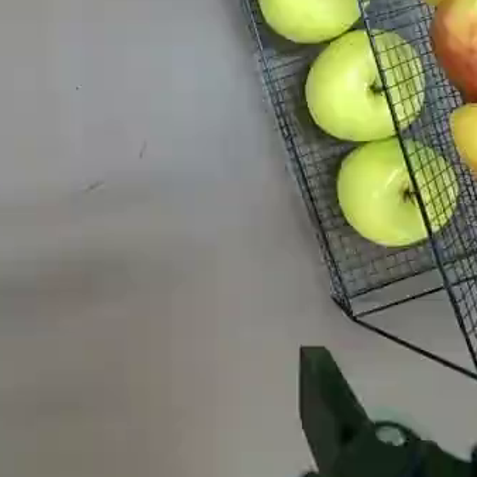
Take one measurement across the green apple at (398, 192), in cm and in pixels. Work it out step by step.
Physical size ≈ 11.3 cm
Endpoints: (337, 192), (457, 192)
Apparent size = 457 − 337 = 120 px
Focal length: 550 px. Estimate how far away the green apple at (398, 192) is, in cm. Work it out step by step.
Depth = focal length × physical size ÷ apparent size = 550 × 11.3 ÷ 120 = 51.8 cm
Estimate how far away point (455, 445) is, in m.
0.638
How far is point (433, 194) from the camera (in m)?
0.523
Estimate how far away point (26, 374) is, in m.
0.623
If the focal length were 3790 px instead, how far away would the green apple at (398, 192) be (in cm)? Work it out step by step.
Depth = focal length × physical size ÷ apparent size = 3790 × 11.3 ÷ 120 = 356.9 cm
